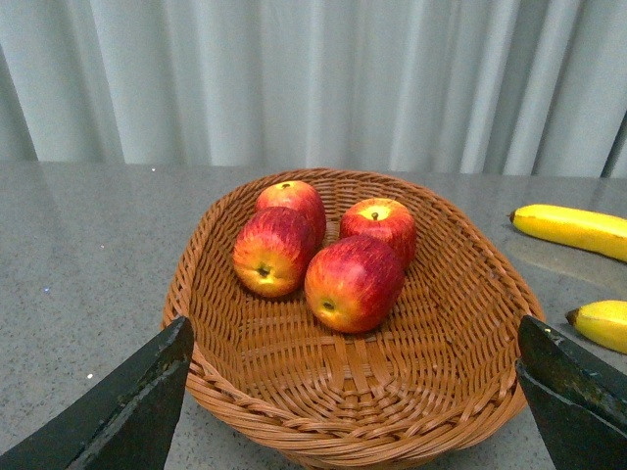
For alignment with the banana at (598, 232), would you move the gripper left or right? right
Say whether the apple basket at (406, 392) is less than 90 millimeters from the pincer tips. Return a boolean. false
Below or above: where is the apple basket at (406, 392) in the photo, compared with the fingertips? below
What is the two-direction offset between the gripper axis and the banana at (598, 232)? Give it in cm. right 29.9 centimeters and down 13.2 centimeters
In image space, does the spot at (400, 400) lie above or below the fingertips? below
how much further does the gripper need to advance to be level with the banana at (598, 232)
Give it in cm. 28.8 centimeters
